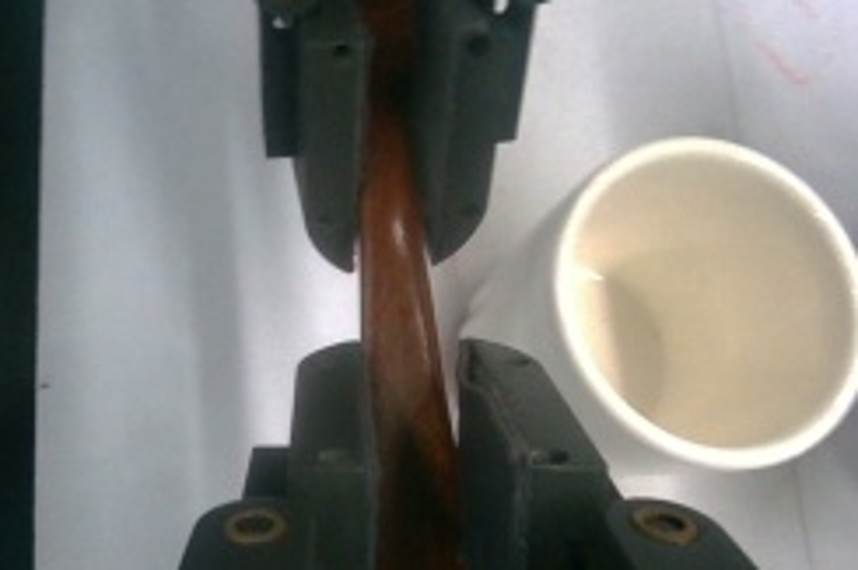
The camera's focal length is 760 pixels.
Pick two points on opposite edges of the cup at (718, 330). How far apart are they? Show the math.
True span ≈ 6.2 cm
Edges: (567, 202), (831, 427)
Apparent span = √((831 − 567)² + (427 − 202)²) = 347 px
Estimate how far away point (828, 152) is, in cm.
23.1
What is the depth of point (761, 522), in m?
0.204
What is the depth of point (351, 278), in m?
0.202
